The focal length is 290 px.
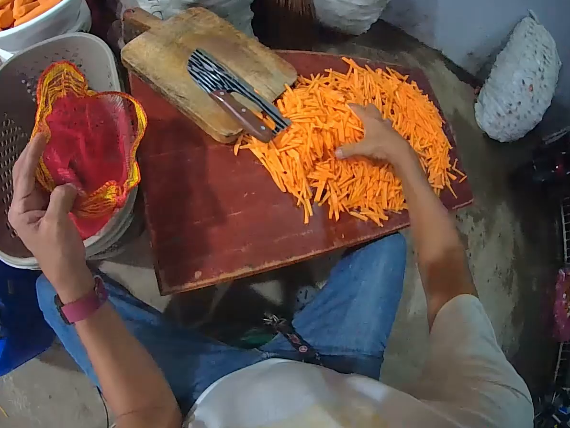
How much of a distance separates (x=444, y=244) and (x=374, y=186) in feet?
0.717

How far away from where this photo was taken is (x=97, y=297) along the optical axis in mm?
278

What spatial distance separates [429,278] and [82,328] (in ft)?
1.580

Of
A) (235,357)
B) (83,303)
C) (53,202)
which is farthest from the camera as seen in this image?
(235,357)

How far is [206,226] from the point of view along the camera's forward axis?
1.449 feet

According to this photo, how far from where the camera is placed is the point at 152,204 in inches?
16.50

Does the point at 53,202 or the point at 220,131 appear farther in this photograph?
the point at 220,131

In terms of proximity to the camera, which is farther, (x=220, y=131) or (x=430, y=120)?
(x=430, y=120)

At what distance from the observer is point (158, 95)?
18.22 inches

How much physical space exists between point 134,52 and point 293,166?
37.1 centimetres

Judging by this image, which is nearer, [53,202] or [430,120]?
[53,202]

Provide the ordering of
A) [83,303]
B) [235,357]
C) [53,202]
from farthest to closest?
[235,357], [83,303], [53,202]

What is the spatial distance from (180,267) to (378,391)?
1.073 ft

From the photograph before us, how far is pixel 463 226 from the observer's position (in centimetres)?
138.4

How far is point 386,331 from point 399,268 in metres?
0.137

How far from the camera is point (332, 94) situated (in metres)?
0.571

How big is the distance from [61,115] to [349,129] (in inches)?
19.23

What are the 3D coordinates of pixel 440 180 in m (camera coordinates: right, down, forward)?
(0.415, -0.086, 0.694)

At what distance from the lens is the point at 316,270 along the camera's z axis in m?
1.045

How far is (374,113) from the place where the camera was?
54.2cm

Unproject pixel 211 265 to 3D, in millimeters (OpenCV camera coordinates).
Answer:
(-113, 80, 438)

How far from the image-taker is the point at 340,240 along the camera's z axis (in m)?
0.534

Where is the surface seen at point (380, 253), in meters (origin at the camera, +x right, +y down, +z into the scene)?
(0.202, 0.080, 0.589)
